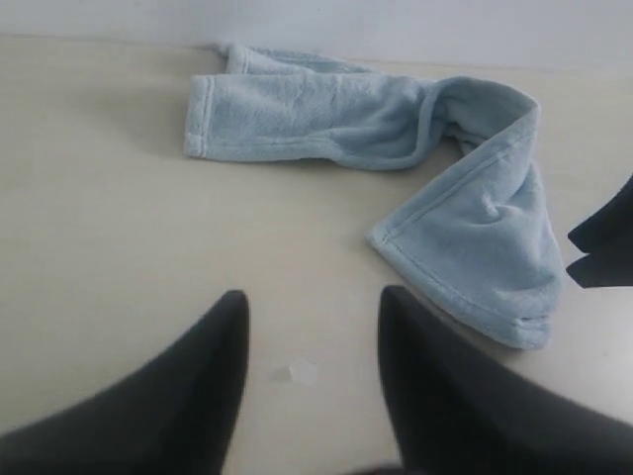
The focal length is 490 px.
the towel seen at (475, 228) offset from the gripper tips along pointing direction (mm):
309
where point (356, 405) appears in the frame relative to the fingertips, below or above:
below
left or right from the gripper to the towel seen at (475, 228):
right
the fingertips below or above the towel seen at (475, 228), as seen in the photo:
below
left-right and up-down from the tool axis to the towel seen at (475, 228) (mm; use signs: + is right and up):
(143, -94)
